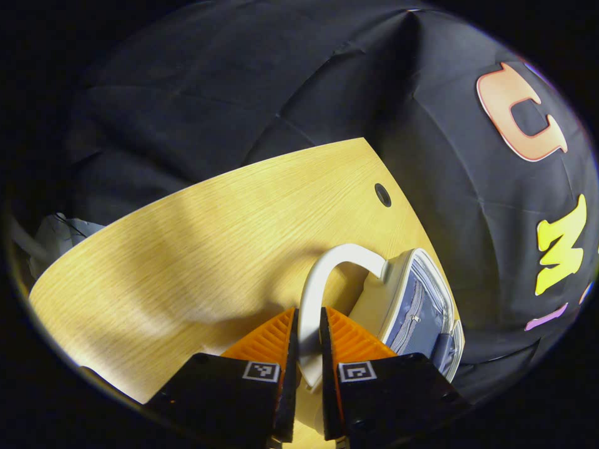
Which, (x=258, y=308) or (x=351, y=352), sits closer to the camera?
(x=351, y=352)

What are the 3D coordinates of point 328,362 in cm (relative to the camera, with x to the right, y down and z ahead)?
(1.2, 7.1, 6.9)

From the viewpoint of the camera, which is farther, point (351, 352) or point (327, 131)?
point (327, 131)

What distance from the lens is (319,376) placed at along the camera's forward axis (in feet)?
0.30

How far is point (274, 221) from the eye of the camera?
7.29 inches

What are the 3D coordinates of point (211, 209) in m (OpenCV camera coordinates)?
(-0.071, -0.014, 0.151)

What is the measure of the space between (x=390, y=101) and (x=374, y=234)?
0.37 metres

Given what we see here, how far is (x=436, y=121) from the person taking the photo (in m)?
0.32

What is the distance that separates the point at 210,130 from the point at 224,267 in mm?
528

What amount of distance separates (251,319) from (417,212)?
504mm

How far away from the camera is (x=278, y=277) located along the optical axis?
0.16m

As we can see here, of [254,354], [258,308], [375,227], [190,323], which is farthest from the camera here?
[375,227]

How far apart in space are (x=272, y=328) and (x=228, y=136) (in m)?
0.58

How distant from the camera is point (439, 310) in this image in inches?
8.75

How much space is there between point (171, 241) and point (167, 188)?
0.62 meters

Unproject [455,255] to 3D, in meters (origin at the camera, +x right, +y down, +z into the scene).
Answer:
(0.452, 0.101, 0.445)

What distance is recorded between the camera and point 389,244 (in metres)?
0.31

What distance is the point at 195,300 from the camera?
0.372ft

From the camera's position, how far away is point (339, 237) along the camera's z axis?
233 mm

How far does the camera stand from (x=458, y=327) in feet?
0.82

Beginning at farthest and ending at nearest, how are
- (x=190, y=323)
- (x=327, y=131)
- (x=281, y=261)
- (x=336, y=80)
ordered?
(x=327, y=131) → (x=336, y=80) → (x=281, y=261) → (x=190, y=323)

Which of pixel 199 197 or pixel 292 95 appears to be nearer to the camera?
pixel 199 197

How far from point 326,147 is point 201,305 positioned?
30.8cm
